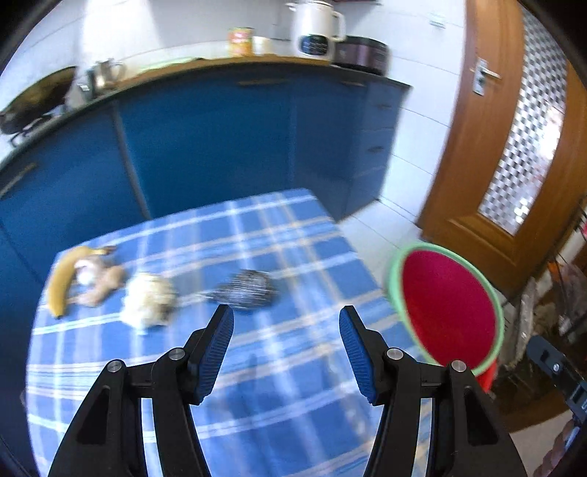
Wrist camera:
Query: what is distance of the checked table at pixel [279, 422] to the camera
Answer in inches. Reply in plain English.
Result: Looking through the camera, the checked table at pixel [279, 422] is about 6.3 inches away.
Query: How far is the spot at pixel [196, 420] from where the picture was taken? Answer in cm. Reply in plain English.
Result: Along the camera's viewing axis, the spot at pixel [196, 420] is 15.4 centimeters out.
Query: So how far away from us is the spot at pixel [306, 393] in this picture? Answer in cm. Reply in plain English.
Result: The distance from the camera to the spot at pixel [306, 393] is 18.2 centimeters.
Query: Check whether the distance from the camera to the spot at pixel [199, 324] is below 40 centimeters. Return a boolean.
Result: True
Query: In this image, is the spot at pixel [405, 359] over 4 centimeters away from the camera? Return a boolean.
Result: True
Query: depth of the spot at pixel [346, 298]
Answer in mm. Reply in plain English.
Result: In this image, the depth of the spot at pixel [346, 298] is roughly 256 millimeters.
